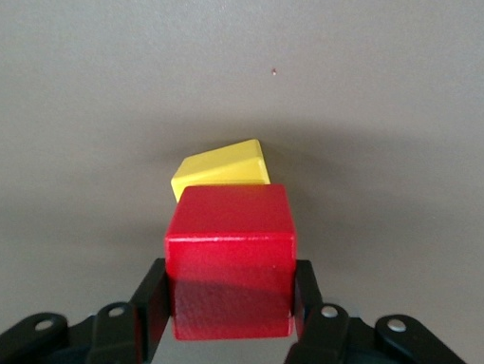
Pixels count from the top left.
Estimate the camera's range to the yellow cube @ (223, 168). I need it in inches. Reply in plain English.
The camera sees the yellow cube @ (223, 168) at a depth of 7.6 in.
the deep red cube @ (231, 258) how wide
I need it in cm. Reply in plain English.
Edge to edge, the deep red cube @ (231, 258) spans 5.1 cm.
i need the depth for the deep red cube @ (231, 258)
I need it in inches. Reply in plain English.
The distance from the camera to the deep red cube @ (231, 258) is 5.7 in.
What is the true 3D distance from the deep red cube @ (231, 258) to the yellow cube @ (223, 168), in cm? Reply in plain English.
The segment joining the deep red cube @ (231, 258) and the yellow cube @ (223, 168) has a length of 5.8 cm.
